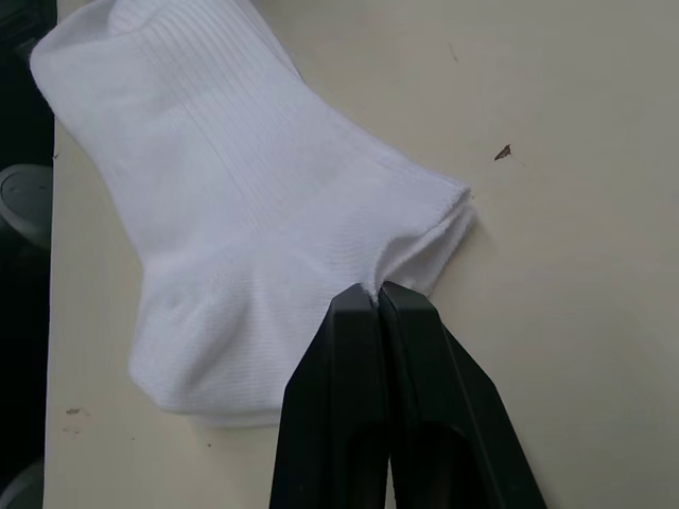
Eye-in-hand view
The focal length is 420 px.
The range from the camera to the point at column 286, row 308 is 11.0 cm.
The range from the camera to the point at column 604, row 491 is 9.4 cm.
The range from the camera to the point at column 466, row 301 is 11.4 cm.
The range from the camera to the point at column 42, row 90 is 16.8 cm.
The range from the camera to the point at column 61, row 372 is 13.6 cm.
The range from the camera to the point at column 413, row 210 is 11.5 cm.
